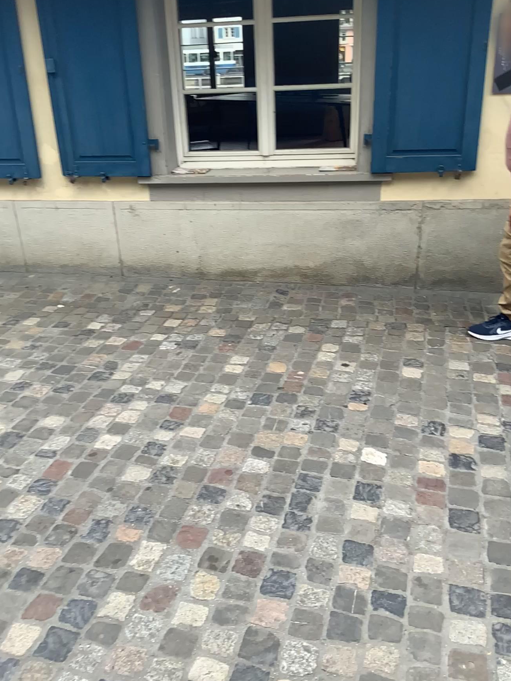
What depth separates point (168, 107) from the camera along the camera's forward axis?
3.78m

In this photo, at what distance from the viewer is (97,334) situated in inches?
133

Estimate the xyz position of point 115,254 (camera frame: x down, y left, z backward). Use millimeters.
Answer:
(-565, 930, -4136)

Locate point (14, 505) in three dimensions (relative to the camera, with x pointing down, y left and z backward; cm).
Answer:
(56, 82, -214)

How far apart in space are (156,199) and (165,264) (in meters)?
0.44

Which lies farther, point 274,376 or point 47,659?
point 274,376

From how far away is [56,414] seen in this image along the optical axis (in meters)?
2.65

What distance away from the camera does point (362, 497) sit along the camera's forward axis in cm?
213

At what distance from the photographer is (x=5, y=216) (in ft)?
13.8

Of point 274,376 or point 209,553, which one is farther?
point 274,376

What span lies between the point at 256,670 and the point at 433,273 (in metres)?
2.80

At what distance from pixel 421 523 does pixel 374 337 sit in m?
1.38

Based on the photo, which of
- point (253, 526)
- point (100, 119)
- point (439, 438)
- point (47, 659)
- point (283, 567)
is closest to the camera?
point (47, 659)

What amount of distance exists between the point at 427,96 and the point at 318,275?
3.94 feet

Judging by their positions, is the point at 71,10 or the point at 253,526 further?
the point at 71,10

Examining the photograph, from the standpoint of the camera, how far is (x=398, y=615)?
1.70 metres

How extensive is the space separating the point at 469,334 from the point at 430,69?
1426mm

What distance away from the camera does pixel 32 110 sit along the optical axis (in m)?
3.76

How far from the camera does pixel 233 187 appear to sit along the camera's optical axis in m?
3.86

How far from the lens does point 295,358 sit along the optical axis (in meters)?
3.06

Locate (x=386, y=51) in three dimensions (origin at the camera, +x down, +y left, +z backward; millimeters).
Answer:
(-1544, -700, -3351)

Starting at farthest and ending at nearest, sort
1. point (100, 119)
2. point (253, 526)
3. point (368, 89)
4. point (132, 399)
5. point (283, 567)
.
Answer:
1. point (100, 119)
2. point (368, 89)
3. point (132, 399)
4. point (253, 526)
5. point (283, 567)

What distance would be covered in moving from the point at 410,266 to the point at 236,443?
1.92m
